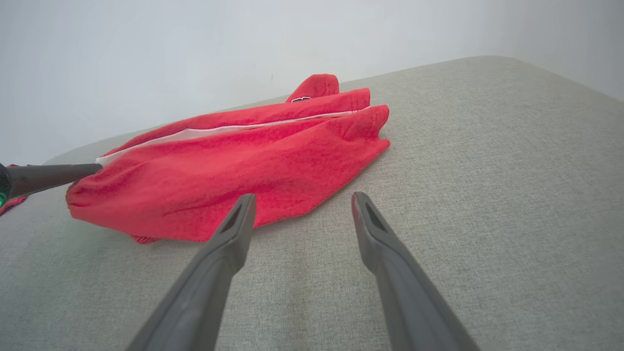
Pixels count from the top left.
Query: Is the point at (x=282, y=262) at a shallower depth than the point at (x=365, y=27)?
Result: Yes
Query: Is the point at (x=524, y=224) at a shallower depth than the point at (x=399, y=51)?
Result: Yes
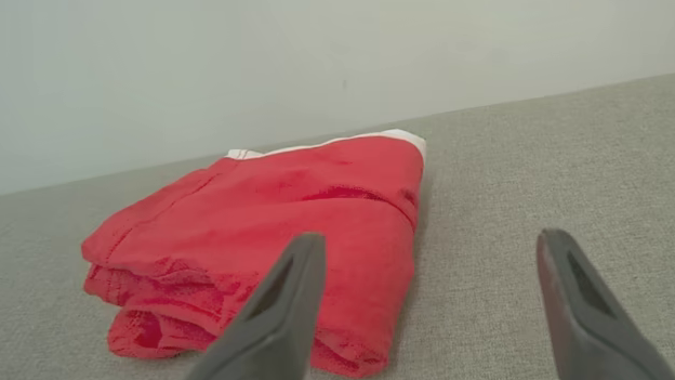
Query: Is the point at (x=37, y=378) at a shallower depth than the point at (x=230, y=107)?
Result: Yes
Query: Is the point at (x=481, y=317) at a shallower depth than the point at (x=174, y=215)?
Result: Yes
